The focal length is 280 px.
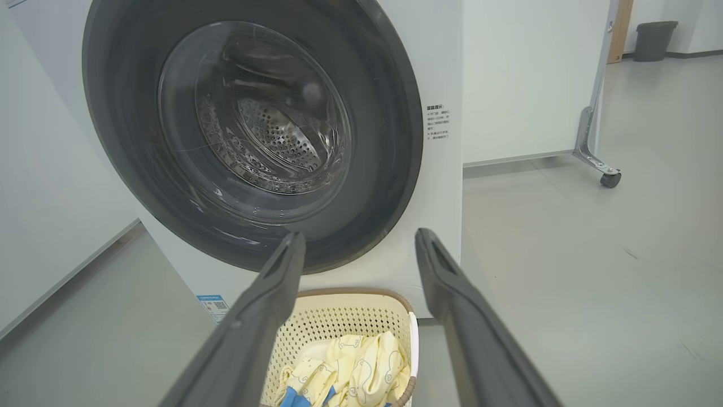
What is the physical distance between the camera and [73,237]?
973 millimetres

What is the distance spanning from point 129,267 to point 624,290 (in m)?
1.50

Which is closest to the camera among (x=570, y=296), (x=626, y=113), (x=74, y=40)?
(x=74, y=40)

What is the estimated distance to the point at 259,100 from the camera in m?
0.42

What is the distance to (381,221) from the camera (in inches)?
16.75

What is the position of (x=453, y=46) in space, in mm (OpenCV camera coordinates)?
(110, -182, 329)

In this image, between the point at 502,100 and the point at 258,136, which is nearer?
the point at 258,136

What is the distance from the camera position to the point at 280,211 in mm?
503

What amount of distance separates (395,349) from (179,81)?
0.52m

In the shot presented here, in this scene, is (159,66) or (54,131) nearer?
(159,66)

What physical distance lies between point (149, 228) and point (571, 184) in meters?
1.22

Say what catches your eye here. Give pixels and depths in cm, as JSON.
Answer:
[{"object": "basket", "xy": [333, 322], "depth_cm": 59.4}, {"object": "door", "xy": [389, 113], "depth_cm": 34.9}, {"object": "dark bin", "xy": [653, 39], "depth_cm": 209.9}, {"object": "clothes", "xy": [362, 364], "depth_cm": 47.0}]

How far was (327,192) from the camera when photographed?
0.47 metres

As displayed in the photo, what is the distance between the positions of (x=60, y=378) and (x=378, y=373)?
0.82 meters

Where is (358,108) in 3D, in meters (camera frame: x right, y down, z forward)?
(-0.002, -0.120, 0.366)

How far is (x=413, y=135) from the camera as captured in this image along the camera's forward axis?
35.0 centimetres

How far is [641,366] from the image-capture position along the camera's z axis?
46.8cm

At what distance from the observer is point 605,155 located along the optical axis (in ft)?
3.57
